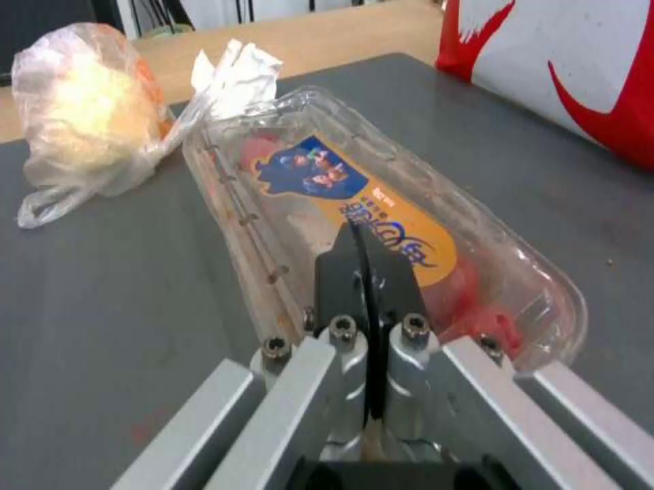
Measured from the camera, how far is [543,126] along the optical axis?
0.959ft

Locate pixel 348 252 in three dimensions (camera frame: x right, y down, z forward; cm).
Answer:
(0.8, 0.2, 12.7)

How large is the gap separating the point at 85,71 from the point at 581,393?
284 mm

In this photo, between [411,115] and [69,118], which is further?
[411,115]

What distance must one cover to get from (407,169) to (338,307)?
18.0 cm

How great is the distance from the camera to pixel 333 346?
92 millimetres

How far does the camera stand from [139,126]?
23.2 cm

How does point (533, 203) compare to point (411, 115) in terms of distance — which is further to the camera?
point (411, 115)

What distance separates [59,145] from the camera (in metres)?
0.206

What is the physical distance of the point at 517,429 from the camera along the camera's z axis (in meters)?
0.065

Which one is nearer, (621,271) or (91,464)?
(91,464)

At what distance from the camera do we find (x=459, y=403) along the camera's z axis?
7.9cm

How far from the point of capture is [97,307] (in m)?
0.168

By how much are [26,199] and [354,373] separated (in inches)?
9.72

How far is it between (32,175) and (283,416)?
0.792 ft

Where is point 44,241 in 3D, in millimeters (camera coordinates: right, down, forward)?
(-173, -2, 200)

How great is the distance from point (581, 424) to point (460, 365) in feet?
0.085

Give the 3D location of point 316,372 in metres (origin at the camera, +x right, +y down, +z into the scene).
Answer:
(-0.002, 0.023, 0.079)

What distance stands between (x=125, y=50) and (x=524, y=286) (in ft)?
0.969

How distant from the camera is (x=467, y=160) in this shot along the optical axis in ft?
0.842

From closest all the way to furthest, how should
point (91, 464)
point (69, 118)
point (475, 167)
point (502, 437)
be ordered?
point (502, 437) → point (91, 464) → point (69, 118) → point (475, 167)

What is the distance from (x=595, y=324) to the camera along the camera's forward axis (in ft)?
0.518

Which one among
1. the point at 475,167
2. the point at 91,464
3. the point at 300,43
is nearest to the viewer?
the point at 91,464
